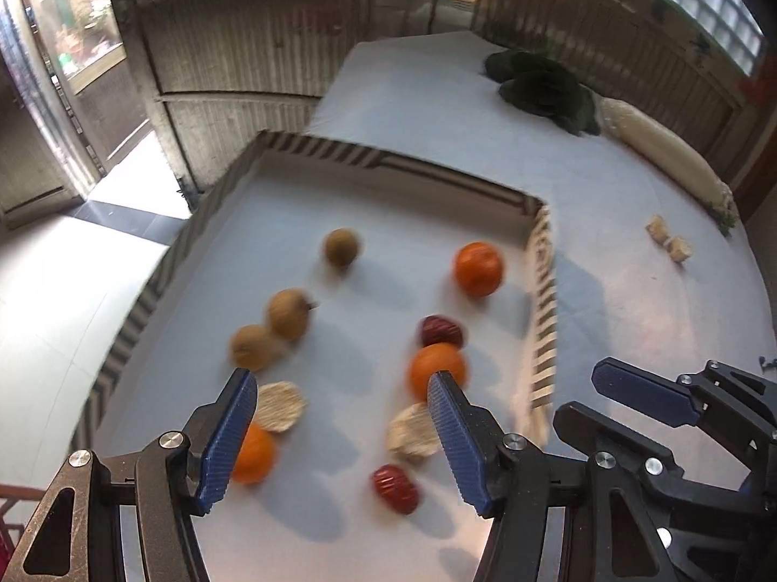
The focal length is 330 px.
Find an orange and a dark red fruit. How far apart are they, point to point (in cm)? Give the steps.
Orange: at (436, 357), depth ≈ 15.6 cm
Dark red fruit: at (392, 483), depth ≈ 14.1 cm
Difference across the image ≈ 6.4 cm
Depth difference = 15.6 - 14.1 = 1.5 cm
Straight-line distance = √(difference across the image² + depth difference²) = √(6.4² + 1.5²) = 6.6 cm
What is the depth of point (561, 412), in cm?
10.2
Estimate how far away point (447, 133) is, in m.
0.293
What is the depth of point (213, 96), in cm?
74.2
